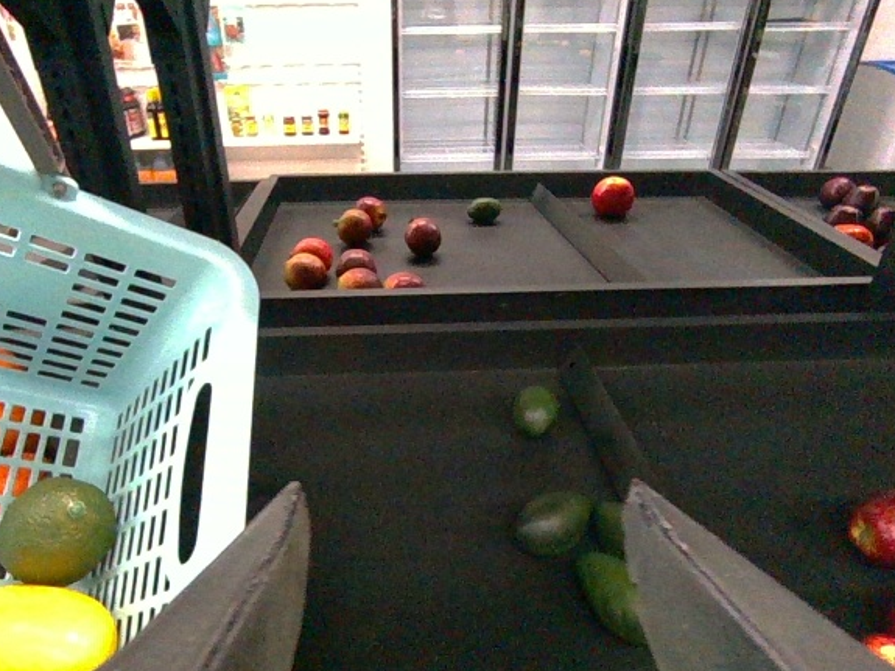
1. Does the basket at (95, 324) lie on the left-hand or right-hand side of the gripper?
left
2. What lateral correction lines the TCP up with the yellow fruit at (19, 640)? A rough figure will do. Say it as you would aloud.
nine inches left
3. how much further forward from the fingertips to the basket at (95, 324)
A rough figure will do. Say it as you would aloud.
thirteen inches
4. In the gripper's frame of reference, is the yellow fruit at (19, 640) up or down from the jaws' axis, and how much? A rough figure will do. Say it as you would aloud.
nine inches down
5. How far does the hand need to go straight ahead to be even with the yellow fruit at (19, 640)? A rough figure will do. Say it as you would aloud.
five inches
